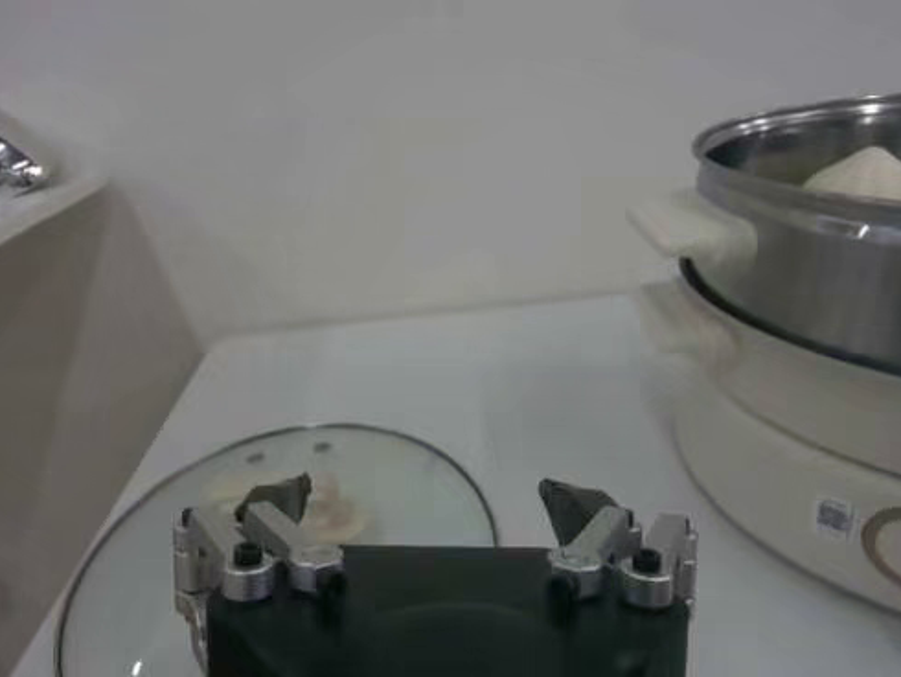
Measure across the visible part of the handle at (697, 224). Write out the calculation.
Real size ≈ 7.0 cm
Edges: (627, 215), (754, 233)
Apparent size = sqrt((754 - 627)^2 + (233 - 215)^2) = 128 px
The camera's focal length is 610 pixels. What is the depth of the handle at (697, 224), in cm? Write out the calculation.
Depth = focal length * real size / apparent size = 610 * 7.0 / 128 = 33.4 cm
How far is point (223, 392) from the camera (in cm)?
59.9
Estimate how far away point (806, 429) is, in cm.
30.7
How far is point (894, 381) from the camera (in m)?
0.256
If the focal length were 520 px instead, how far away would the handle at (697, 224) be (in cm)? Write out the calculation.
Depth = focal length * real size / apparent size = 520 * 7.0 / 128 = 28.4 cm
